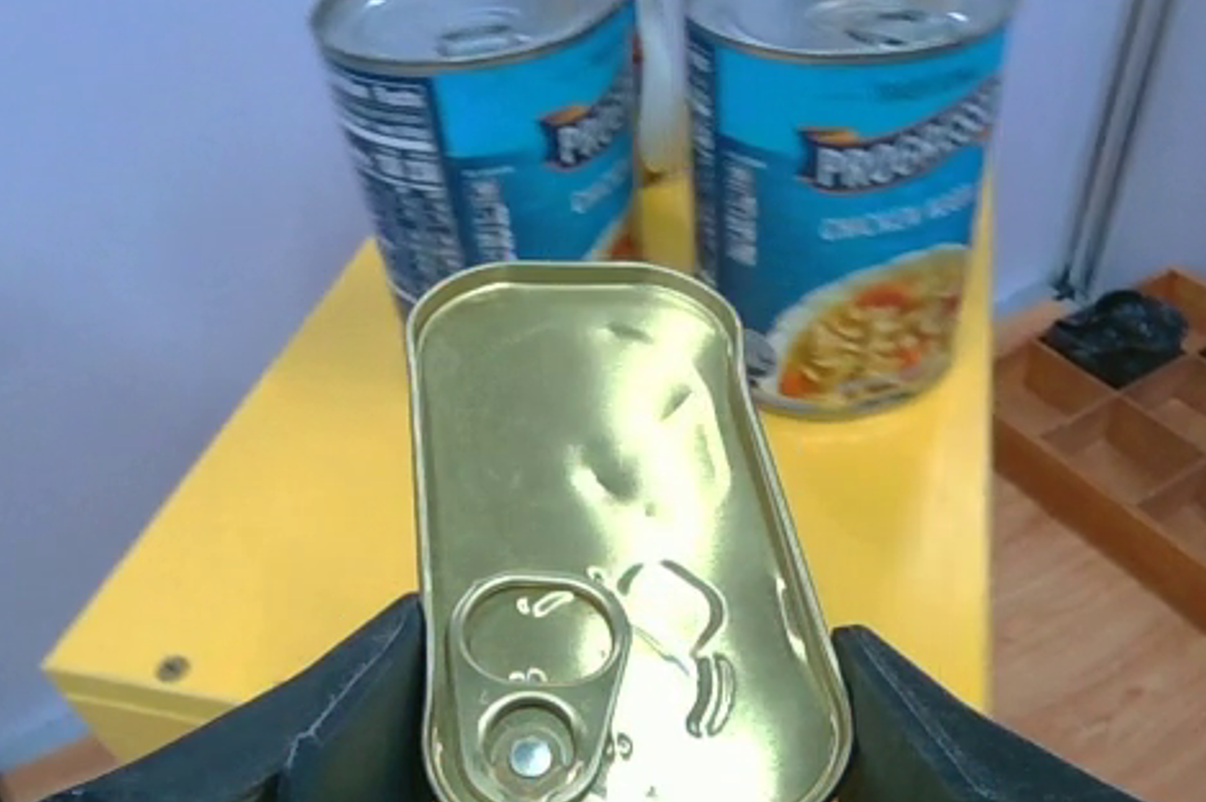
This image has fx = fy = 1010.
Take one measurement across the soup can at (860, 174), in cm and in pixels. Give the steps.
Actual size ≈ 7.5 cm
Endpoints: (695, 174), (981, 174)
Size in the image = 981 − 695 = 286 px
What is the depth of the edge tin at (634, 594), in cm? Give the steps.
Actual size ≈ 5.2 cm
Endpoints: (422, 603), (810, 588)
Size in the image = √((810 − 422)² + (603 − 588)²) = 388 px
Distance from the camera = focal length × actual size ÷ size in the image = 1010 × 5.2 ÷ 388 = 13.5 cm
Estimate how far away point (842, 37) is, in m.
0.245
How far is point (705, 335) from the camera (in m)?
0.168
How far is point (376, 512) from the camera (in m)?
0.292
